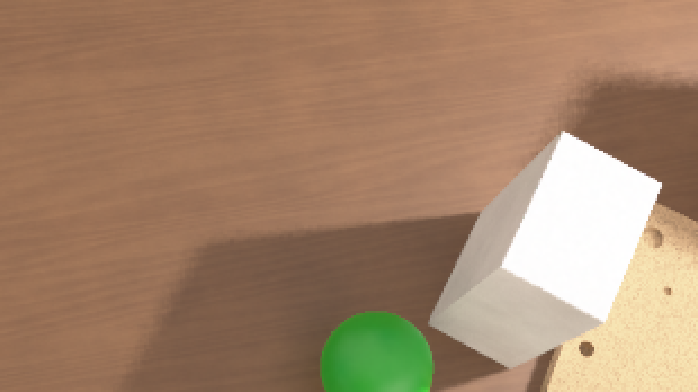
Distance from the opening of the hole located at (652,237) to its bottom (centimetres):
0.5cm
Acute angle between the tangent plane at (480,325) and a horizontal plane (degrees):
90 degrees
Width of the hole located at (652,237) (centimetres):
1.5cm
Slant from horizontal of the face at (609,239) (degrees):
0 degrees
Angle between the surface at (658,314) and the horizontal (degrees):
0 degrees
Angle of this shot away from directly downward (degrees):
22 degrees
